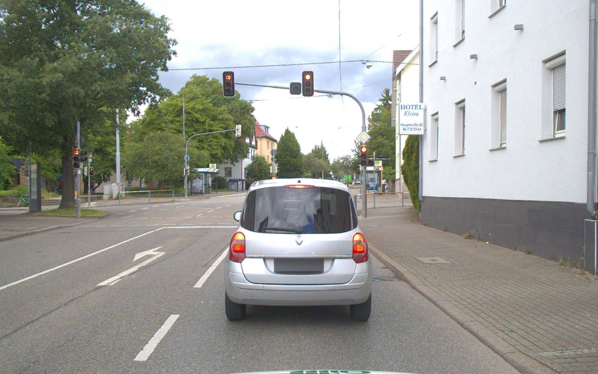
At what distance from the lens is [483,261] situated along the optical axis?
9110 millimetres

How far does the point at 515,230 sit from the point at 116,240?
33.8 ft

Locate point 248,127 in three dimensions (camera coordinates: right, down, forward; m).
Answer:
(-7.67, -7.42, 69.64)

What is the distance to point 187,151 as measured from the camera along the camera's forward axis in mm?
46749

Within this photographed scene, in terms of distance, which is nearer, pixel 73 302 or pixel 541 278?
pixel 73 302

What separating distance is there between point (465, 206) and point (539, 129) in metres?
4.02

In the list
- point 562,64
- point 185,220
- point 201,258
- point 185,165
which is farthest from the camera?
point 185,165

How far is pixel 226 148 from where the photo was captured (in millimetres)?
65565

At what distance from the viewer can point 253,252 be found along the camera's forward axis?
5.28m

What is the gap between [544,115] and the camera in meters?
9.45

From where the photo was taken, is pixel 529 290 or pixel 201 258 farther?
pixel 201 258

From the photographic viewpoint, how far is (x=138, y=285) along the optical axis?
7.47 meters

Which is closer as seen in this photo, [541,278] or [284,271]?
[284,271]

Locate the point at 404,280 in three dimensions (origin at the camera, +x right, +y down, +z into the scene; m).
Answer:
(1.63, 1.48, 8.11)

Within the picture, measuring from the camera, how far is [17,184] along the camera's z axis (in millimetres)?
50549

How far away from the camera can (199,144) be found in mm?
61985

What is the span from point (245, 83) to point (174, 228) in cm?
755

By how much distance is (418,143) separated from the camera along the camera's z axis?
17.8m

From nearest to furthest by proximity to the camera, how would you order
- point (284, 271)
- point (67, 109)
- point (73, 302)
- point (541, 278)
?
point (284, 271) < point (73, 302) < point (541, 278) < point (67, 109)

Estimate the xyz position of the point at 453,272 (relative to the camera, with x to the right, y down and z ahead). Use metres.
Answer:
(2.45, 1.39, 8.24)

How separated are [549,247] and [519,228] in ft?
3.71

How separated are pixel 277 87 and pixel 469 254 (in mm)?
13967

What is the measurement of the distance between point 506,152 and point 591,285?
4.44 m
